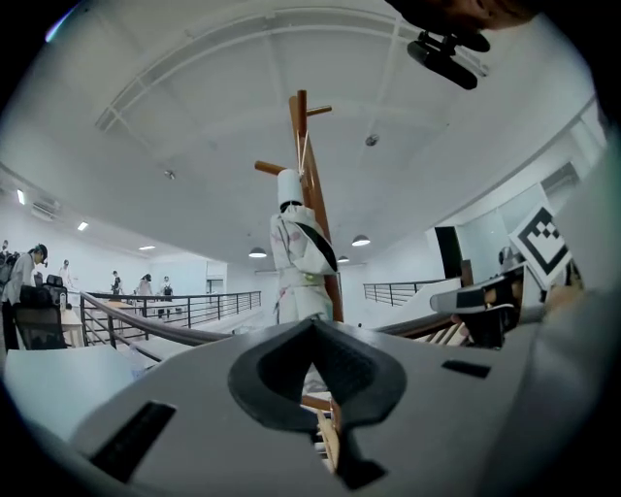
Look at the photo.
From the lens, the spot at pixel 320,150 is about 2.5 m away.
The Euclidean distance from the spot at pixel 225,242 to the spot at pixel 421,323 measures 5.2 m.
When the spot at pixel 284,140 and the spot at pixel 360,212 are compared by distance to the camera, the closer is the spot at pixel 284,140.
Seen from the camera, the spot at pixel 225,242 lies at a depth of 4.5 m.
